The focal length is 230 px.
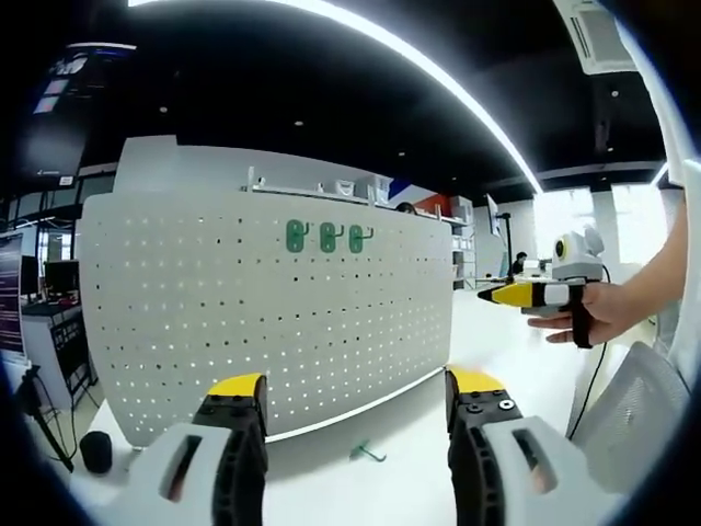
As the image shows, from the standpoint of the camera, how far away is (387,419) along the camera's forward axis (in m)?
0.346

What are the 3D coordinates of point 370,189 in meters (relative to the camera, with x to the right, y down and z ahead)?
(0.219, -1.000, 2.852)

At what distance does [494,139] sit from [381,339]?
365.3cm

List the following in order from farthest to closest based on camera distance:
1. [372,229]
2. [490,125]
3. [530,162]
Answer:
[530,162], [490,125], [372,229]

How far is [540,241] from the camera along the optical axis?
396.2 centimetres

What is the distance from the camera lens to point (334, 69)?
1.552 meters

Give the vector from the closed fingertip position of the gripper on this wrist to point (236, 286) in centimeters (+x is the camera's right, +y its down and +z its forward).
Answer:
(-14.4, -2.6, 13.8)

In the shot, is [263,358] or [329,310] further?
[329,310]

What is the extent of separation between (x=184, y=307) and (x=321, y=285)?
0.635ft

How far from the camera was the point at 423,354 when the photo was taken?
18.72 inches

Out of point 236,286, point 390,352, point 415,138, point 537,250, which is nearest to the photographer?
point 236,286

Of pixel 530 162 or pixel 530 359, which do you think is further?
pixel 530 162

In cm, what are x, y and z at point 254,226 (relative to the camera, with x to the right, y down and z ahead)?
(-12.7, -5.2, 27.5)

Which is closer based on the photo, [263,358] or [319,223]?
[263,358]

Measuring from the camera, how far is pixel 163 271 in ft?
0.679

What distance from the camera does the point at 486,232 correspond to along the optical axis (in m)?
4.673

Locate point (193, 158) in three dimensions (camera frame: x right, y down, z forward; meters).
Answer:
(-1.925, -1.305, 2.062)

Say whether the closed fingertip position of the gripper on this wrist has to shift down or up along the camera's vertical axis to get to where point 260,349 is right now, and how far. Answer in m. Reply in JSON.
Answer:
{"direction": "down", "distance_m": 0.059}

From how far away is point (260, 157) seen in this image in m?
2.569

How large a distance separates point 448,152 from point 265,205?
3617 mm

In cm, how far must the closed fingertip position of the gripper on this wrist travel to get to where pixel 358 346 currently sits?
26.1

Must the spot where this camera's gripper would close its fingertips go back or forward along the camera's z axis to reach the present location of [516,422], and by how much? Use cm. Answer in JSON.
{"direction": "back", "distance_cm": 7.4}

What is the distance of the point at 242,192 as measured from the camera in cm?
26.3

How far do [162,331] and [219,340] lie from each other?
7.9 centimetres

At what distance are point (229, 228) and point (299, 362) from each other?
8.18 inches

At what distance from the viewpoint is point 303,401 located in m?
0.311

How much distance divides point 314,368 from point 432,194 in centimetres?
474.9
